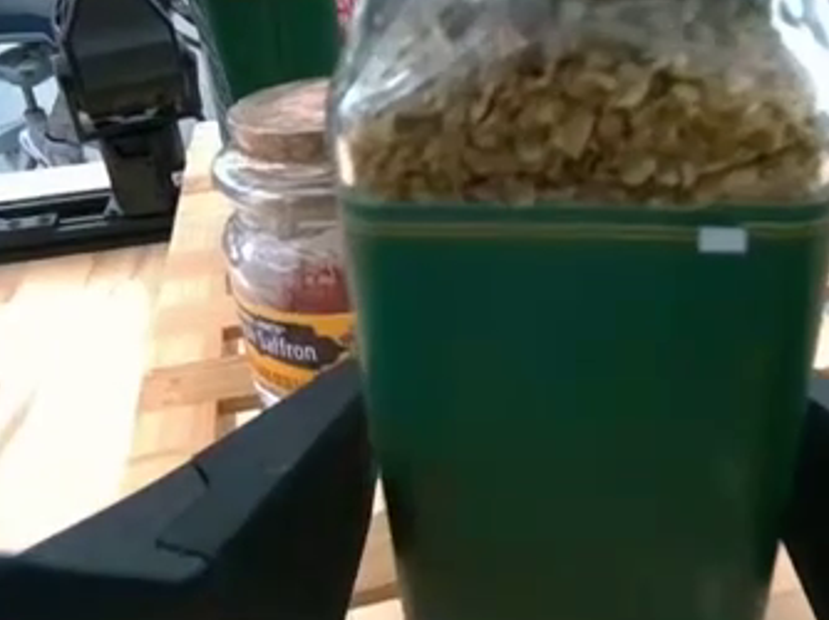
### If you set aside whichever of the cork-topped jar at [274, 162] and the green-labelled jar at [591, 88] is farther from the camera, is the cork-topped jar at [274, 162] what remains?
no

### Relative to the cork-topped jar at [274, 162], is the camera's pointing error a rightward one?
yes

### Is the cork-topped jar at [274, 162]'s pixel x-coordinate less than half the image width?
yes

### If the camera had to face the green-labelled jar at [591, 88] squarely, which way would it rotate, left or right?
right

